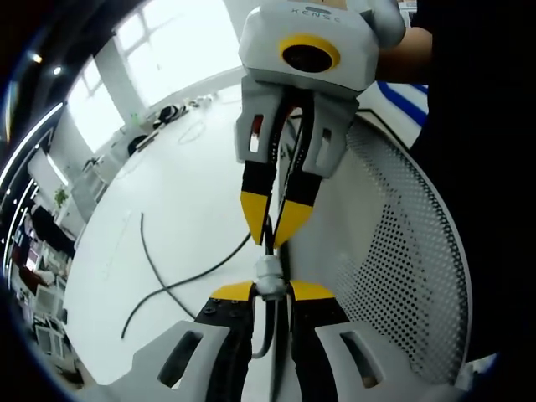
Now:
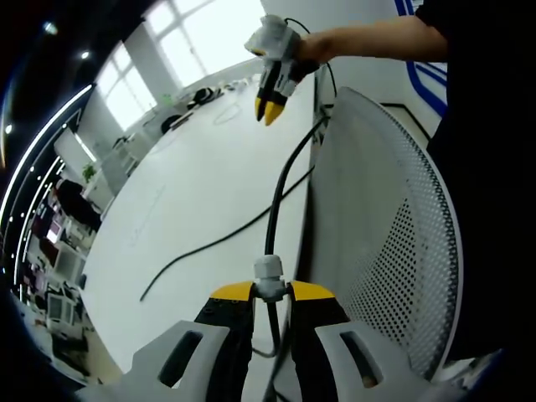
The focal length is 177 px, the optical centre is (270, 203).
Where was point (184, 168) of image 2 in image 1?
[150, 194]
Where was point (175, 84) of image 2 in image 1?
[142, 102]
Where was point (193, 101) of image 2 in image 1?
[159, 120]
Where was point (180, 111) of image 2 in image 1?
[146, 131]
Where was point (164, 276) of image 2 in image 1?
[140, 313]
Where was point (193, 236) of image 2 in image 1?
[163, 270]
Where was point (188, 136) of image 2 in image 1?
[154, 157]
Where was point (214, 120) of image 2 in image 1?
[179, 139]
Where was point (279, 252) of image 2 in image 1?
hidden
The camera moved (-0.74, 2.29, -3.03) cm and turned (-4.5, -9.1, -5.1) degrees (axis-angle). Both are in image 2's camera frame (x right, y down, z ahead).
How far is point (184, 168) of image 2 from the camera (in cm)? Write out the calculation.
Match in image 1: (150, 194)
Lens distortion: too large to triangulate
Estimated depth ≈ 65.6 cm
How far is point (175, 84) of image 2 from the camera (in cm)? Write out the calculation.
Match in image 1: (142, 102)
Lens distortion: too large to triangulate
Estimated depth ≈ 197.2 cm
